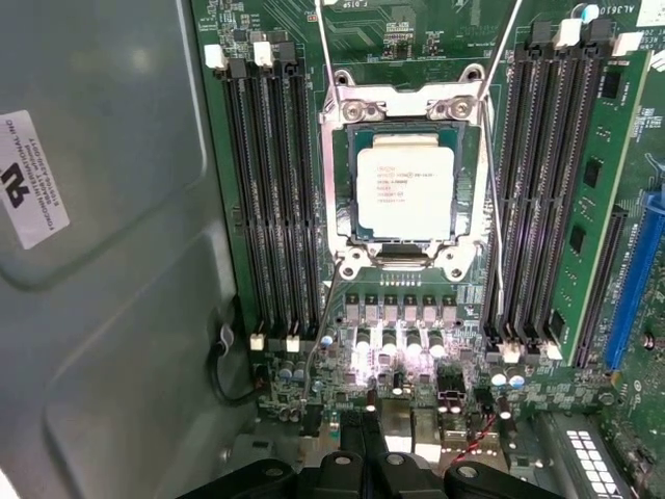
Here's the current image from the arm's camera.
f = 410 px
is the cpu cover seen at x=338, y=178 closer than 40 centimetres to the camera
Yes.

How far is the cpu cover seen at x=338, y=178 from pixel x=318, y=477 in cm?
13.5 centimetres.

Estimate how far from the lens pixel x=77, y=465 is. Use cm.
11.8 centimetres.

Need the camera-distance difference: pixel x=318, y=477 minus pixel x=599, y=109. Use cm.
-6.9 centimetres.

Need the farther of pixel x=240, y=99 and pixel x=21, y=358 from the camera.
Pixel x=240, y=99.

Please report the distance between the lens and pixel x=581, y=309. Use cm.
17.9 centimetres.

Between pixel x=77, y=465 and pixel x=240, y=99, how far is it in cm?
15.1 centimetres.

